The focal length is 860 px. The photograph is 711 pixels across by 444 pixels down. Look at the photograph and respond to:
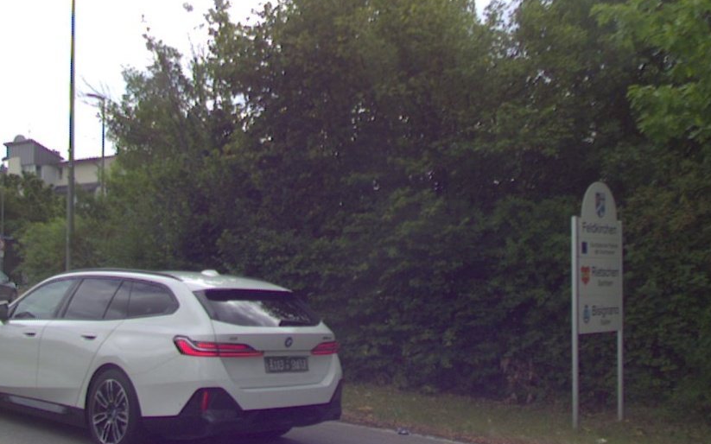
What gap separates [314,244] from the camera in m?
12.0

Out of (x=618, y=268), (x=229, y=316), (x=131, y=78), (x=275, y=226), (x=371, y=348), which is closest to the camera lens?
(x=229, y=316)

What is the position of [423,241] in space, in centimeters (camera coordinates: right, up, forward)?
(91, -27, 1211)

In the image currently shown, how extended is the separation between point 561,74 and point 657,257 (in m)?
3.53

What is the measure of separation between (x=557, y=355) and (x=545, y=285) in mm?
978

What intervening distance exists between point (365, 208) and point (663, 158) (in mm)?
3807

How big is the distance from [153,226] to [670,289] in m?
7.83

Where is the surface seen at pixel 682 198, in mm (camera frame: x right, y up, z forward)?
(3617, 247, 10124)

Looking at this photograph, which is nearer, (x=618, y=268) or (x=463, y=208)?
(x=618, y=268)

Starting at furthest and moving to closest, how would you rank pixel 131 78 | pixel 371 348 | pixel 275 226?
pixel 131 78 → pixel 275 226 → pixel 371 348

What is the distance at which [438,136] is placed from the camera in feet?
42.8

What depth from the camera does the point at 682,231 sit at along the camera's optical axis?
10200 millimetres

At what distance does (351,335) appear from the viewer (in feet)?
22.1

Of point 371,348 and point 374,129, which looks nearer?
point 371,348

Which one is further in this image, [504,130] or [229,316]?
[504,130]

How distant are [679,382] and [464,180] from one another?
360cm

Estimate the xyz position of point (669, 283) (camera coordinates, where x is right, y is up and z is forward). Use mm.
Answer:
(3511, -691, 10187)

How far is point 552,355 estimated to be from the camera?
37.1 ft

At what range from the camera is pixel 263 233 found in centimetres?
1254

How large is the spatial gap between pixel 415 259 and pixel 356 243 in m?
1.01

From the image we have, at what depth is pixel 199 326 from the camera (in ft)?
20.6

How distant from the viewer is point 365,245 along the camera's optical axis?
37.7 feet

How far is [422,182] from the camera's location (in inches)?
438
